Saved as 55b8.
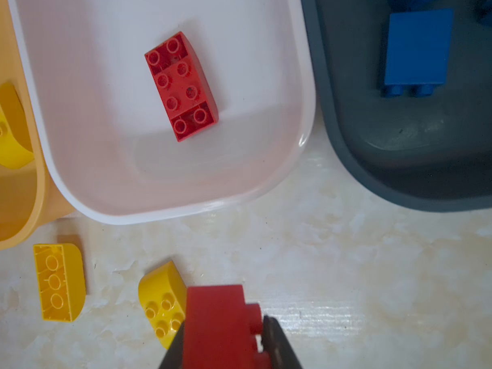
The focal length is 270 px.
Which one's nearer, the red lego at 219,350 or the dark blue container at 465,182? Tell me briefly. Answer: The red lego, it seems.
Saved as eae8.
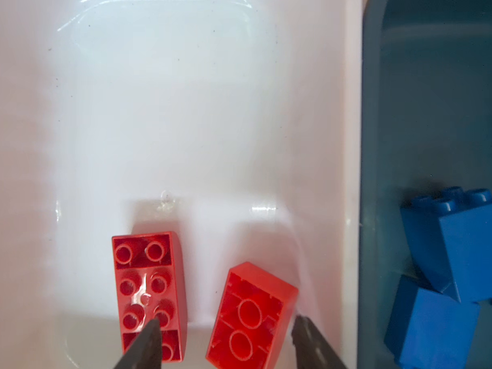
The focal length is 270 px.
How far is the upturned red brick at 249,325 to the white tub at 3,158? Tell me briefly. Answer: ~0.143 m
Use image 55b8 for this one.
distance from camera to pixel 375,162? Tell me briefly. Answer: Looks like 0.185 m.
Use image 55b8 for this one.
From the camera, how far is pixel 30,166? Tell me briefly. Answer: Depth: 0.237 m.
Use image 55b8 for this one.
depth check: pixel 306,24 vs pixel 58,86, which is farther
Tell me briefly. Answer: Pixel 58,86, it's more distant.
